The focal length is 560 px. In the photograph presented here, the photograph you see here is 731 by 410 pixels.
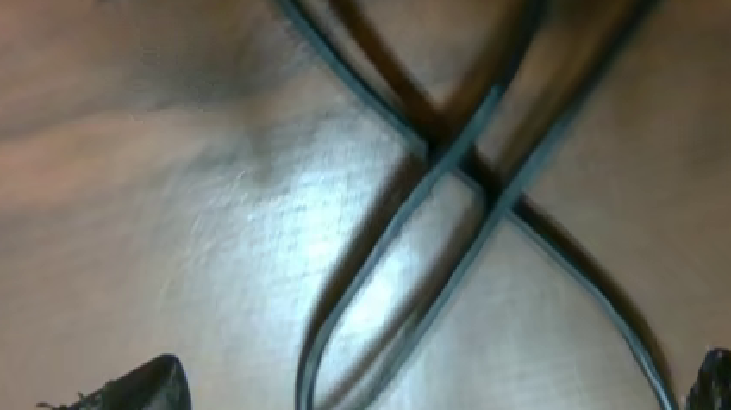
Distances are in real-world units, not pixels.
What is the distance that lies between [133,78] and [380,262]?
0.209ft

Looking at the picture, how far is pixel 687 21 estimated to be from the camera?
3.96 inches

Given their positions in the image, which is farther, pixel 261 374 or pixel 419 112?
pixel 261 374

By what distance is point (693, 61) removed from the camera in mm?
104

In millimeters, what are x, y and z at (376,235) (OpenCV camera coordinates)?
(3, 7, 127)

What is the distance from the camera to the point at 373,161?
119mm

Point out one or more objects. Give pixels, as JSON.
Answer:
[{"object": "cables", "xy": [462, 164]}]

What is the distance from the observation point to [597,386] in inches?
5.78

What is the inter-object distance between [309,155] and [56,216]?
0.06m

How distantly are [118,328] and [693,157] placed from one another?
141 millimetres

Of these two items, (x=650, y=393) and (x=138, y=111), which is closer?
(x=138, y=111)

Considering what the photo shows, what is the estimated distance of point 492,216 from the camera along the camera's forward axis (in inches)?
4.85

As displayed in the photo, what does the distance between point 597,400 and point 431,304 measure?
59 mm

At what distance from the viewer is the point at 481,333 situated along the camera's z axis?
0.14 meters

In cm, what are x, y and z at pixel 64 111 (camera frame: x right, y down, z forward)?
(-5.9, -1.9, 11.8)

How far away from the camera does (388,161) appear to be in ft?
0.39

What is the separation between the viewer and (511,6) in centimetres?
10.2

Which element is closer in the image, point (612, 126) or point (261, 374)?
point (612, 126)
